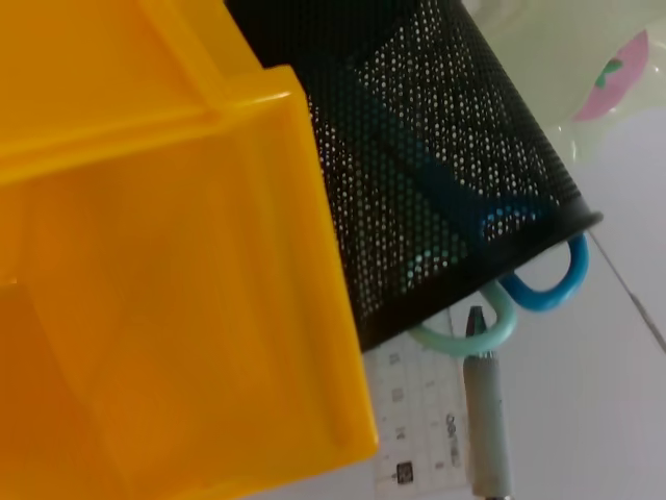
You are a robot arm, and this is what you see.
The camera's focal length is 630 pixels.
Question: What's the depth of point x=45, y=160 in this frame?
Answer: roughly 86 mm

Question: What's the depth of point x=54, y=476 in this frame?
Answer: roughly 249 mm

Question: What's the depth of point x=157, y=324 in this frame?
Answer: roughly 166 mm

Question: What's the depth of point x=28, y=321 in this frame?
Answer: roughly 265 mm

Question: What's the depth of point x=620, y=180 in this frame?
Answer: roughly 521 mm

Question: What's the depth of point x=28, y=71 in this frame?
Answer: roughly 88 mm

